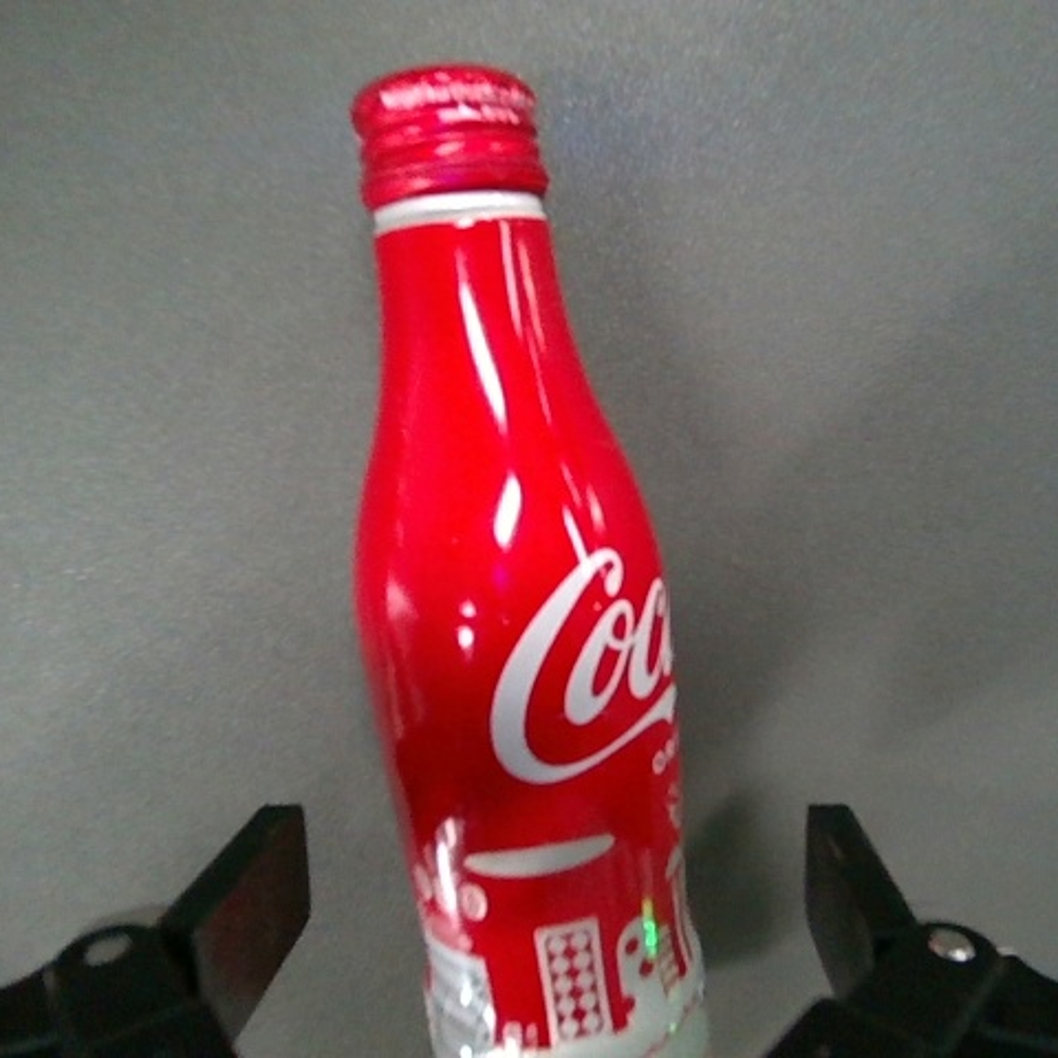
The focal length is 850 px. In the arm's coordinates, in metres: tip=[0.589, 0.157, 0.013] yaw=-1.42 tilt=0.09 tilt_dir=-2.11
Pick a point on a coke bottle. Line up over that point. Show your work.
Coke bottle: pixel (510, 578)
Where the gripper would land: (547, 822)
Gap right in the picture ≈ -0.003 m
Gap up in the picture ≈ 0.053 m
Picture right, in the arm's axes = (cos(yaw), sin(yaw)) = (cos(-1.42), sin(-1.42)) = (0.150, -0.989)
Picture up, in the arm's axes = (-sin(yaw), cos(yaw)) = (0.989, 0.150)
Move = gap right × picture right + gap up × picture up = -0.003 × (0.150, -0.989) + 0.053 × (0.989, 0.150) = (0.052, 0.011) m
Goal = tip + move = (0.589, 0.157) + (0.052, 0.011) = (0.641, 0.168) m
Length of the move = √(0.052² + 0.011²) = 0.053 m
Already lined up (within 0.02 m)? 0.053 ≥ 0.02, so no
